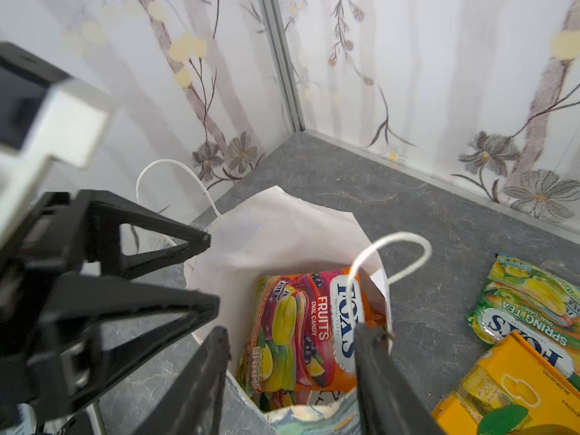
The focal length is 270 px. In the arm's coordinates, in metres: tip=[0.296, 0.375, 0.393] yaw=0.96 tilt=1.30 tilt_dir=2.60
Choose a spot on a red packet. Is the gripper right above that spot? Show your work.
Red packet: pixel (310, 330)
Going straight down, the gripper lands at: (332, 412)
Offset right in the image ≈ -0.025 m
Offset up in the image ≈ 0.083 m
Image right, in the arm's axes = (cos(yaw), sin(yaw)) = (cos(0.96), sin(0.96)) = (0.574, 0.819)
Image up, in the arm's axes = (-sin(yaw), cos(yaw)) = (-0.819, 0.574)
Move = offset right × image right + offset up × image up = -0.025 × (0.574, 0.819) + 0.083 × (-0.819, 0.574) = (-0.082, 0.027) m
Target = tip + move = (0.296, 0.375) + (-0.082, 0.027) = (0.214, 0.402) m
Length of the move = √((-0.082)² + 0.027²) = 0.086 m
Lined up (within 0.02 m)? 0.086 ≥ 0.02, so no
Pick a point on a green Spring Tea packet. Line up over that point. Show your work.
Green Spring Tea packet: pixel (535, 313)
Going straight down, the gripper lands at: (332, 412)
Offset right in the image ≈ 0.259 m
Offset up in the image ≈ 0.119 m
Image right, in the arm's axes = (cos(yaw), sin(yaw)) = (cos(0.96), sin(0.96)) = (0.574, 0.819)
Image up, in the arm's axes = (-sin(yaw), cos(yaw)) = (-0.819, 0.574)
Move = offset right × image right + offset up × image up = 0.259 × (0.574, 0.819) + 0.119 × (-0.819, 0.574) = (0.051, 0.280) m
Target = tip + move = (0.296, 0.375) + (0.051, 0.280) = (0.347, 0.655) m
Length of the move = √(0.051² + 0.280²) = 0.285 m
Lined up before the move (within 0.02 m)? 0.285 ≥ 0.02, so no
